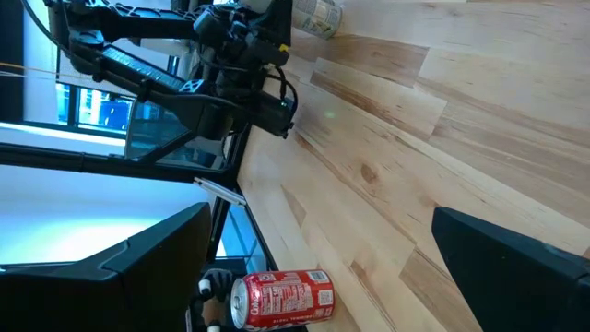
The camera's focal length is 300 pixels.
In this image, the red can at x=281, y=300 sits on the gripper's left.
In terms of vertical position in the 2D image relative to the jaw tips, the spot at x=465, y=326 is further down.
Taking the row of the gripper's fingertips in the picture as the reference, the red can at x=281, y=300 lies below it.
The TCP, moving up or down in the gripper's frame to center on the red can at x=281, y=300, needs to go 212 millimetres down.
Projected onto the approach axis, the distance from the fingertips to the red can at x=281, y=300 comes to 174 millimetres.
